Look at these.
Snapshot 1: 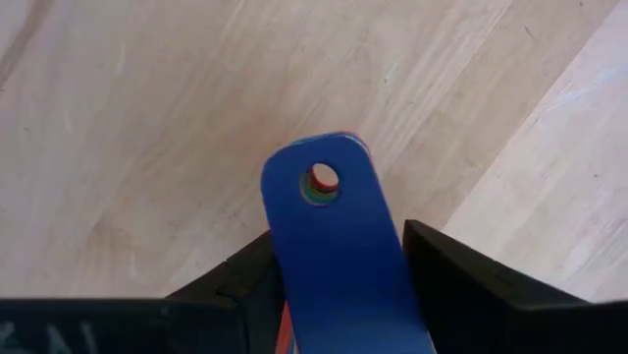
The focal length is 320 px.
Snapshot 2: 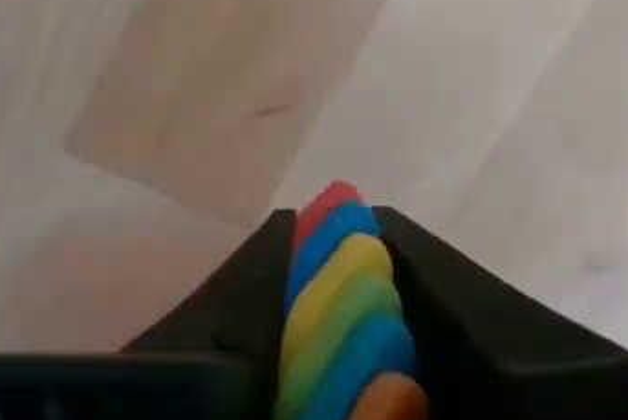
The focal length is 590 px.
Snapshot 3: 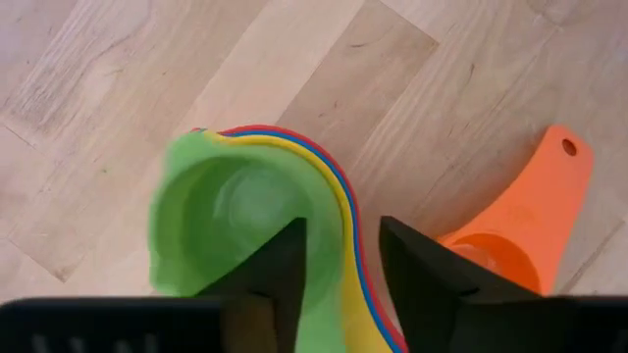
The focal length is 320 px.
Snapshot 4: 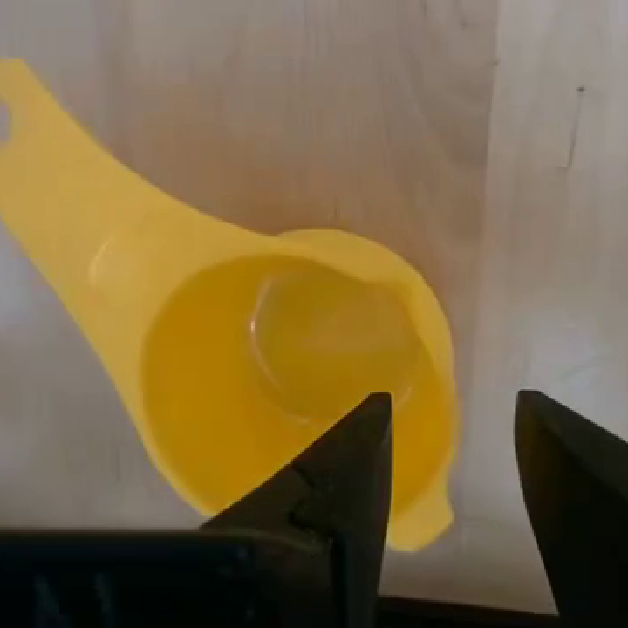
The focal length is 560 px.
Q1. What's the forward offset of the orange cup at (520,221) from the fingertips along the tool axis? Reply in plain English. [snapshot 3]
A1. The forward offset of the orange cup at (520,221) from the gripper's fingertips along the tool axis is 38 millimetres.

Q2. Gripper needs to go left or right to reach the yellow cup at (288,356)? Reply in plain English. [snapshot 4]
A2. Compared with the jaws, the yellow cup at (288,356) is off to the left.

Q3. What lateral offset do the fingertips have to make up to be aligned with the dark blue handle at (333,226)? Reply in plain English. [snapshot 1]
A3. The horizontal offset in the image from the tool tip to the dark blue handle at (333,226) is 6 millimetres to the left.

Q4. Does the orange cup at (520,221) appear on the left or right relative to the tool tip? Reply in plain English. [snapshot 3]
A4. Compared with the jaws, the orange cup at (520,221) is off to the right.

